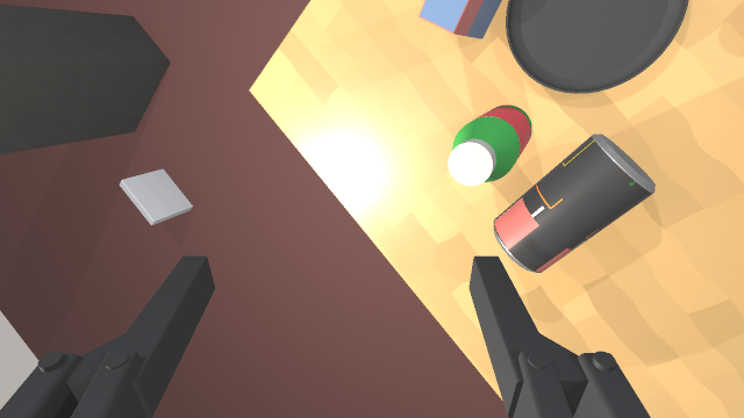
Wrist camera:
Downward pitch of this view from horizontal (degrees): 58 degrees
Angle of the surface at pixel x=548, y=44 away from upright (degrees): 90 degrees
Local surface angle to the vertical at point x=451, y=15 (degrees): 90 degrees
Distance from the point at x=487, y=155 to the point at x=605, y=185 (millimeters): 119 mm
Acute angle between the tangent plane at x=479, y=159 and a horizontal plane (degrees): 0 degrees
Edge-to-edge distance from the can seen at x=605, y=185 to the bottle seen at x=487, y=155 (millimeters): 29 mm
